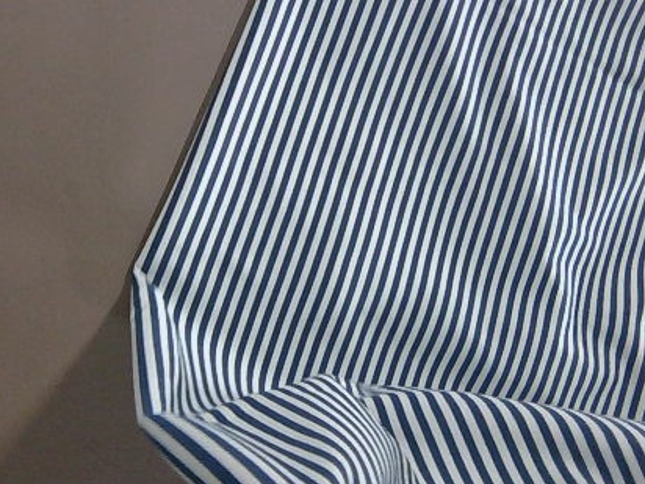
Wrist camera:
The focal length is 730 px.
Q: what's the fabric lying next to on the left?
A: a plain brownish-grey surface
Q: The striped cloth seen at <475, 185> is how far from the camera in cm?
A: 33.7 centimetres
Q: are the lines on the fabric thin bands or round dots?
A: thin bands
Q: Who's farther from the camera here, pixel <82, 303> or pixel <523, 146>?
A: pixel <523, 146>
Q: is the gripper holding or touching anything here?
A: no gripper fingers can be seen, so i can't see it holding anything.
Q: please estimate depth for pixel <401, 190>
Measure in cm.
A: 32.9 centimetres
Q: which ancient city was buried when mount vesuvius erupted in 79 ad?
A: pompeii was buried by the eruption of mount vesuvius.
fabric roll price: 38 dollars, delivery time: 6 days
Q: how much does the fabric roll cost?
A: the fabric roll costs 38 dollars.
